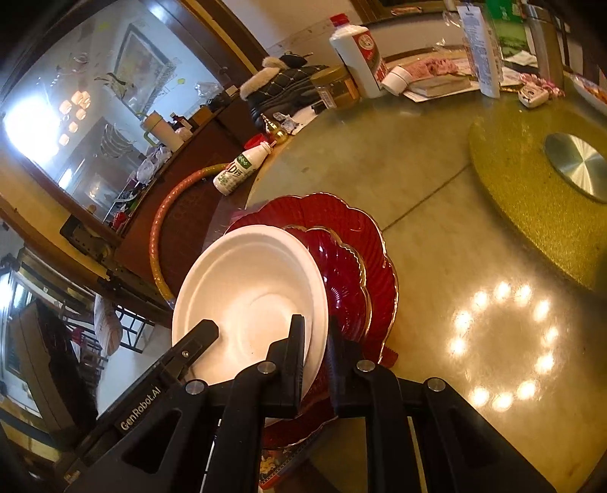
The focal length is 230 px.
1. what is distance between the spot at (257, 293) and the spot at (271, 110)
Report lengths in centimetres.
about 50.5 centimetres
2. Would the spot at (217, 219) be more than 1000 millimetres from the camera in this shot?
no
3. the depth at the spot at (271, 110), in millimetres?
about 485 millimetres
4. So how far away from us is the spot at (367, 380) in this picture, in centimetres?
about 7.1 centimetres
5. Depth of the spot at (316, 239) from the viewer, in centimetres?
about 18.8 centimetres
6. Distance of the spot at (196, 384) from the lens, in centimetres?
about 6.6 centimetres
